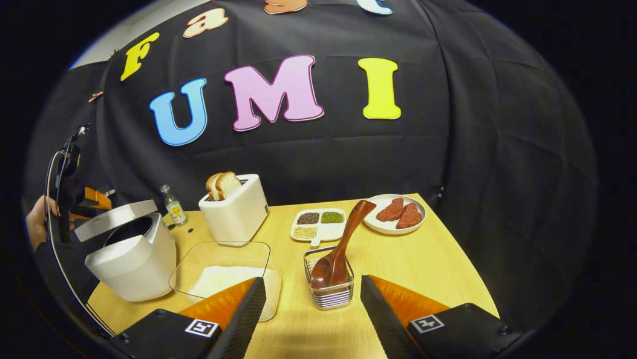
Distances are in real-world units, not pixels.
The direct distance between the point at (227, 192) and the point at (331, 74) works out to 61 cm.
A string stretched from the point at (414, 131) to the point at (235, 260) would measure 84 cm.
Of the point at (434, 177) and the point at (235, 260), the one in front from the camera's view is the point at (235, 260).
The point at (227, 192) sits 50 cm from the camera.
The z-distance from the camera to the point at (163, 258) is 33 cm.
